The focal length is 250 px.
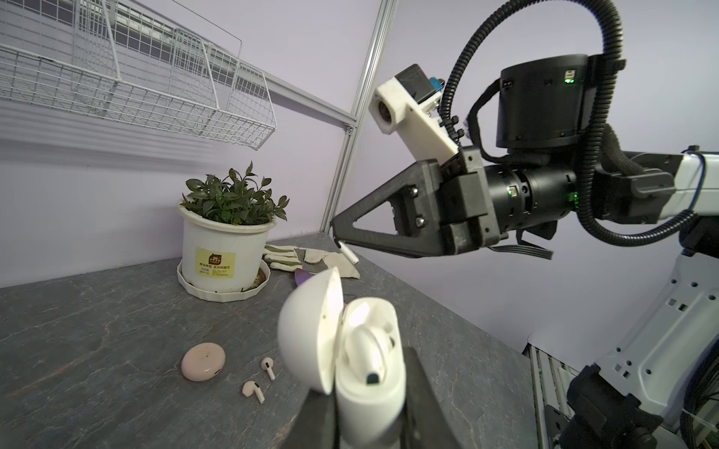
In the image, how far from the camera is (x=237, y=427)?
291 millimetres

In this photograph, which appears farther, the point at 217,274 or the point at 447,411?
the point at 217,274

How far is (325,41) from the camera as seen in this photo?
26.37 inches

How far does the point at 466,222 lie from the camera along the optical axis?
0.170 m

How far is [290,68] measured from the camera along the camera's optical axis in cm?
61.4

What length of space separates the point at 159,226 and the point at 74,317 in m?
0.201

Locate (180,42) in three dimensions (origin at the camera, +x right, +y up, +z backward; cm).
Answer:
(-30.0, 27.2, -40.9)

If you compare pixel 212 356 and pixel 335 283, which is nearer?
pixel 335 283

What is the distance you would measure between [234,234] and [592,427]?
597 mm

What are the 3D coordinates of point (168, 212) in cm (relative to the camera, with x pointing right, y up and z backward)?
(-40.4, 1.7, -52.0)

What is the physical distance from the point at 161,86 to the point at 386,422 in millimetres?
568

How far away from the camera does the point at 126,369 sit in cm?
30.8

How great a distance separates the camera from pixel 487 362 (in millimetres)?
552

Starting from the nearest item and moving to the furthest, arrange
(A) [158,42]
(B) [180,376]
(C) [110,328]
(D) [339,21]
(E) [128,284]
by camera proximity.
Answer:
(B) [180,376]
(C) [110,328]
(A) [158,42]
(E) [128,284]
(D) [339,21]

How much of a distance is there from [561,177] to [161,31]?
0.560 m

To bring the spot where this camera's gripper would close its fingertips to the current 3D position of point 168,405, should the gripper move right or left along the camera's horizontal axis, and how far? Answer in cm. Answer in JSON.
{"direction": "left", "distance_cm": 22.4}

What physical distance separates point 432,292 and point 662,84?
0.693 meters

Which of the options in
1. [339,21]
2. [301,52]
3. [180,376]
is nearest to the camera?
[180,376]

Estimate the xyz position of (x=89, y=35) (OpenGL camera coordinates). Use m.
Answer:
(-0.382, 0.241, -0.350)

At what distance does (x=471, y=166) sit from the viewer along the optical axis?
0.166 m

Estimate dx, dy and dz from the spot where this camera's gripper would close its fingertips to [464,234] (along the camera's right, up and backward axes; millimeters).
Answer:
(67, 42, -75)

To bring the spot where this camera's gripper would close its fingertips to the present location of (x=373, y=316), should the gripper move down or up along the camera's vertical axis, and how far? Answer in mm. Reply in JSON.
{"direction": "up", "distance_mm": 22}

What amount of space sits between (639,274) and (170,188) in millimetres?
1033

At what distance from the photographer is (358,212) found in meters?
0.184

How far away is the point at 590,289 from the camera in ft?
2.023

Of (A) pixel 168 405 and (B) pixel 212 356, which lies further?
(B) pixel 212 356

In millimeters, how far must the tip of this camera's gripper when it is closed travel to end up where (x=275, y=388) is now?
326
